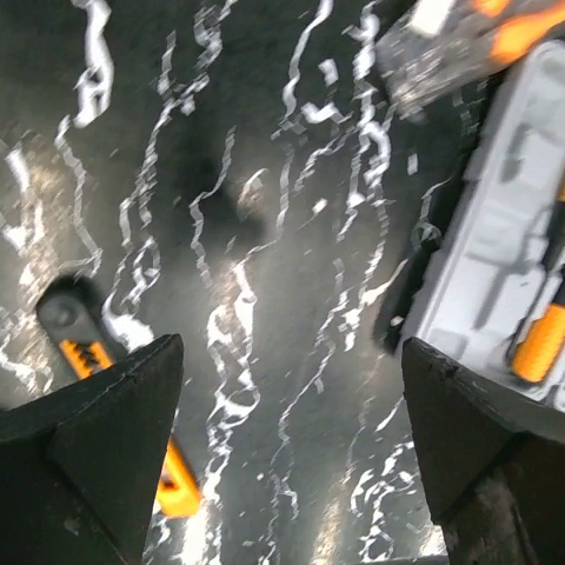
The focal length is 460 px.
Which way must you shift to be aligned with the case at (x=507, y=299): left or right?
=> Right
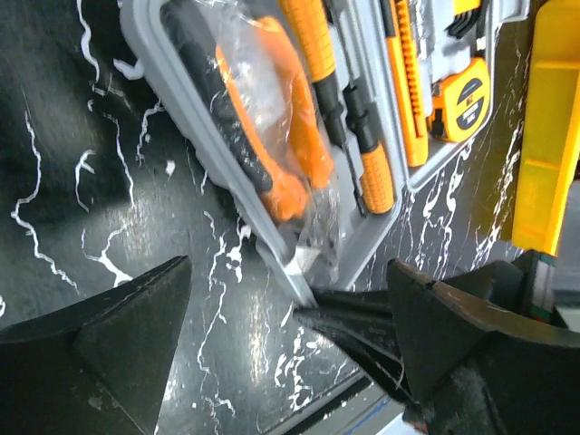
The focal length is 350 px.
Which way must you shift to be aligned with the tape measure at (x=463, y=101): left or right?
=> Right
